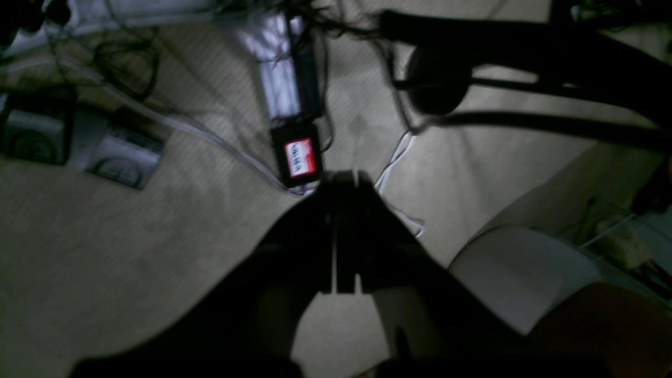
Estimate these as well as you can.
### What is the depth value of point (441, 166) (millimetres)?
288

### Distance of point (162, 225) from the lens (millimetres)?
201

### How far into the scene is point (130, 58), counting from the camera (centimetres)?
15.3

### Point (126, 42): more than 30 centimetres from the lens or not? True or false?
False

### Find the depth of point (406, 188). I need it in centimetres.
28.4

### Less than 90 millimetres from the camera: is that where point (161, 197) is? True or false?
False

